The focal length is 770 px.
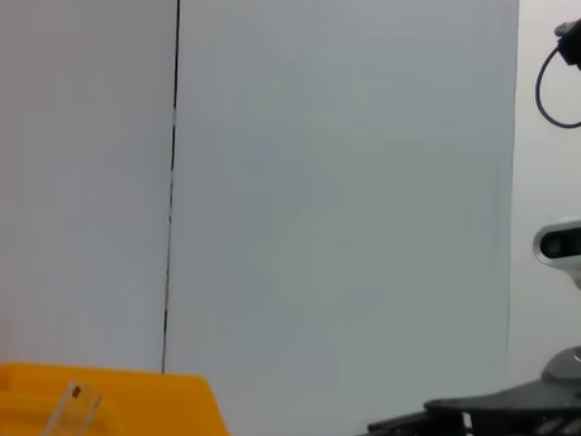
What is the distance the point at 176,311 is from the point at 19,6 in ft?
1.305

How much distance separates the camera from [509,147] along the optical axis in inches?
33.23

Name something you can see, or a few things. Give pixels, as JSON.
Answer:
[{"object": "stiff clear ruler", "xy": [65, 421]}]

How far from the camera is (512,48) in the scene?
0.846 metres

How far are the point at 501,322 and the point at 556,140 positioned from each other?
150.6 cm

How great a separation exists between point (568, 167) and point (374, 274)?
4.913ft

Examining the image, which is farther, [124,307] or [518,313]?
[518,313]

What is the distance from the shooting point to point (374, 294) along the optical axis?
0.864 meters

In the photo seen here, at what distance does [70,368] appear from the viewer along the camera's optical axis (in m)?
0.646

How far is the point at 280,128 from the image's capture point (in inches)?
35.60

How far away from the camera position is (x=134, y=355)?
2.838 ft

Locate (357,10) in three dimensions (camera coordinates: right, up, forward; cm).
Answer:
(7.6, 23.4, 88.9)

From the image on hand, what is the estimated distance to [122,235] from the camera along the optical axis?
836mm

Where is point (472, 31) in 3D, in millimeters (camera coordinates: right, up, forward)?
(198, 203, 856)

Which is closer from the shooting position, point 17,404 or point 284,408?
point 17,404

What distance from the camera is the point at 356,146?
880 mm

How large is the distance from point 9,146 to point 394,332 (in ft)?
1.461

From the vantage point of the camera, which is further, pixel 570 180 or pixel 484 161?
pixel 570 180
